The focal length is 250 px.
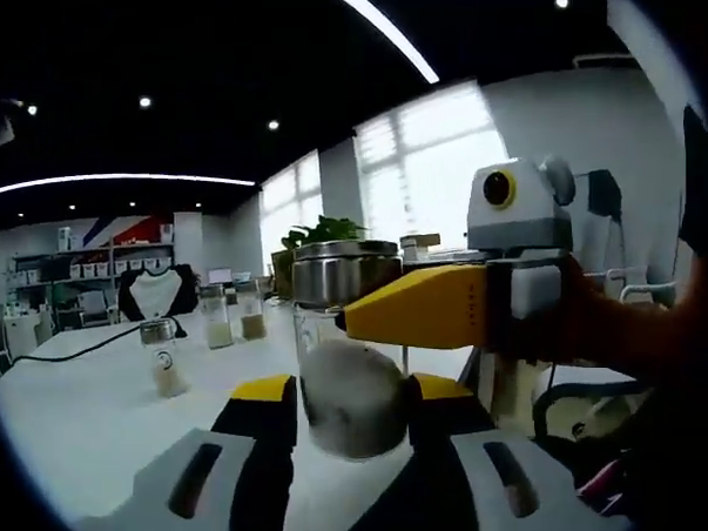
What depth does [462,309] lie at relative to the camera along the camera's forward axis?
0.220ft

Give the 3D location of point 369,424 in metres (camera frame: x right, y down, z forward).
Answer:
(0.006, 0.059, 0.078)

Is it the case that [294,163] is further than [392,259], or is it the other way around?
[294,163]

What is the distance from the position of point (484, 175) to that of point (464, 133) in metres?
2.529

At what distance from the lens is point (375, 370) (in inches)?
3.16

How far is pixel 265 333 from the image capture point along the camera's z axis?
19.01 inches

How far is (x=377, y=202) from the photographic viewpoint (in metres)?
2.791

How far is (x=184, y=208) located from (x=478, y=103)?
5.565 m

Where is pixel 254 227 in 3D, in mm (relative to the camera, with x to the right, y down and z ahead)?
(-1939, -746, 4491)

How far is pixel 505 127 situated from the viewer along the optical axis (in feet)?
5.773

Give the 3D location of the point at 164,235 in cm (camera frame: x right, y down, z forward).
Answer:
(-376.7, -61.0, 384.0)

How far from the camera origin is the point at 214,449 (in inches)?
1.96

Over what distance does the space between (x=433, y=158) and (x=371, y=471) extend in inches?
104.95

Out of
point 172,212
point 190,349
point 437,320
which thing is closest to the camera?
point 437,320

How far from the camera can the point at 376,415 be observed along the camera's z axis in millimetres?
79

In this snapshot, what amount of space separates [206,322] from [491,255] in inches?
18.31

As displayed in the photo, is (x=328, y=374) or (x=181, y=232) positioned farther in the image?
(x=181, y=232)

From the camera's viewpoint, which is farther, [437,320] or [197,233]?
[197,233]

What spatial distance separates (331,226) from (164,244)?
4.623 m

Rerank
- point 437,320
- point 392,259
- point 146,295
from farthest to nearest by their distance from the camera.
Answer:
point 146,295
point 392,259
point 437,320

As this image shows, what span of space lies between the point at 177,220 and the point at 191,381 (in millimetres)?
5423

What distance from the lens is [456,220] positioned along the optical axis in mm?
2245

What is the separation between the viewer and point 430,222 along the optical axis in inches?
95.17
